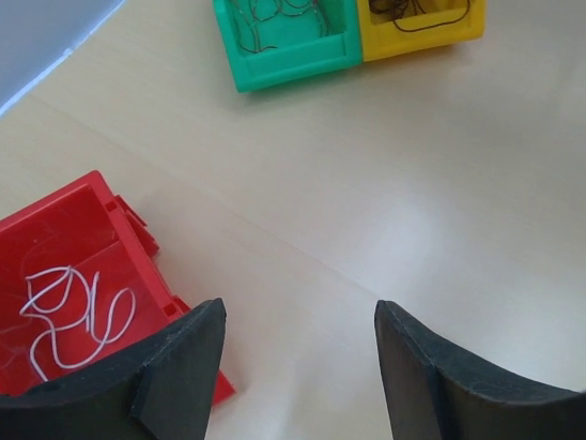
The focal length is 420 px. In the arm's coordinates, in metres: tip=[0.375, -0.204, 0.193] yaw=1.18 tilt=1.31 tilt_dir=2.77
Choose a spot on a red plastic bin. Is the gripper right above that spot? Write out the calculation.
Red plastic bin: pixel (82, 227)
Going straight down, the gripper lands at: (325, 381)
Error right in the image ≈ -0.182 m
Error up in the image ≈ 0.109 m
Image right, in the arm's axes = (cos(yaw), sin(yaw)) = (cos(1.18), sin(1.18)) = (0.381, 0.925)
Image up, in the arm's axes = (-sin(yaw), cos(yaw)) = (-0.925, 0.381)
Move = error right × image right + error up × image up = -0.182 × (0.381, 0.925) + 0.109 × (-0.925, 0.381) = (-0.170, -0.127) m
Goal = tip + move = (0.375, -0.204) + (-0.170, -0.127) = (0.205, -0.331) m
Distance to move = √((-0.170)² + (-0.127)²) = 0.212 m
Lined up (within 0.02 m)? 0.212 ≥ 0.02, so no
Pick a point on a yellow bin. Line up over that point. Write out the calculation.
Yellow bin: pixel (448, 21)
Going straight down, the gripper lands at: (325, 381)
Error right in the image ≈ 0.122 m
Error up in the image ≈ 0.315 m
Image right, in the arm's axes = (cos(yaw), sin(yaw)) = (cos(1.18), sin(1.18)) = (0.381, 0.925)
Image up, in the arm's axes = (-sin(yaw), cos(yaw)) = (-0.925, 0.381)
Move = error right × image right + error up × image up = 0.122 × (0.381, 0.925) + 0.315 × (-0.925, 0.381) = (-0.245, 0.233) m
Goal = tip + move = (0.375, -0.204) + (-0.245, 0.233) = (0.130, 0.029) m
Distance to move = √((-0.245)² + 0.233²) = 0.338 m
Lined up to begin with (within 0.02 m)? 0.338 ≥ 0.02, so no
